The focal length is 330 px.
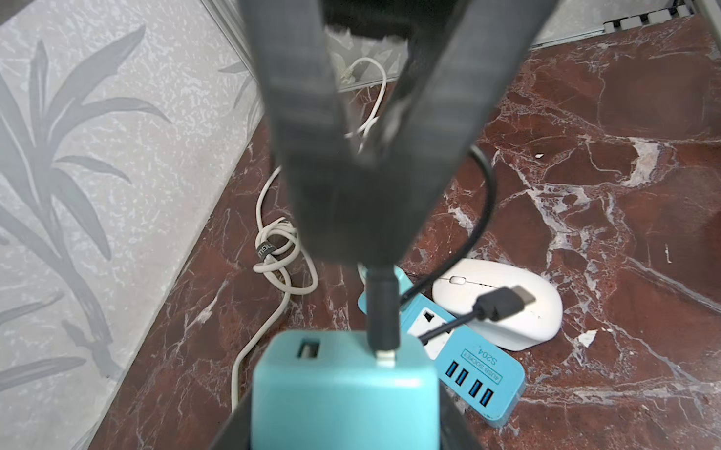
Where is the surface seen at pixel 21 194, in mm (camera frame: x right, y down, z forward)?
(-432, -36, 397)

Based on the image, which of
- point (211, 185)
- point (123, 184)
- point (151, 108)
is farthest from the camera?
point (211, 185)

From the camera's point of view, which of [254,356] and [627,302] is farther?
[254,356]

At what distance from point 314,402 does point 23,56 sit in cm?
58.6

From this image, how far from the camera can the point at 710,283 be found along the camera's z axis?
28.0cm

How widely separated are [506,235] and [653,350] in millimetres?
143

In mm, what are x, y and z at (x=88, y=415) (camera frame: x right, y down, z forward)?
(-389, 254, 461)

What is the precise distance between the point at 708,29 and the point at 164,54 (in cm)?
78.0

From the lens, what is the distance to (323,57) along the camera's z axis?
0.04 metres

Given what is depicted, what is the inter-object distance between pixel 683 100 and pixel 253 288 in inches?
21.70

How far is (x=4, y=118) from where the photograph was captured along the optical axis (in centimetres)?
38.2

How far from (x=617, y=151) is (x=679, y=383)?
21.9cm

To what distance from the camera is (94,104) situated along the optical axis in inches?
18.36

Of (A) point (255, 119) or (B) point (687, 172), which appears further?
(A) point (255, 119)

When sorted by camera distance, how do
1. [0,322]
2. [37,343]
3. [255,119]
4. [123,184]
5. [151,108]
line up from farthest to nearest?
[255,119] > [151,108] > [123,184] > [37,343] > [0,322]

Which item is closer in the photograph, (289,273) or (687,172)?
(687,172)

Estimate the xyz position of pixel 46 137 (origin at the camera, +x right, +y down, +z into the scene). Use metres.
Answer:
(-0.422, -0.110, 0.418)

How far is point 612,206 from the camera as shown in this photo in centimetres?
33.9

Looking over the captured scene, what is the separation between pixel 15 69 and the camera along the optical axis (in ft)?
1.28

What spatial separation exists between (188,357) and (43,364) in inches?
7.22

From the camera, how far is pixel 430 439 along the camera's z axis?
7.1 centimetres

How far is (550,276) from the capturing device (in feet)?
1.08

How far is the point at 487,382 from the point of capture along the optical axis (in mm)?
275
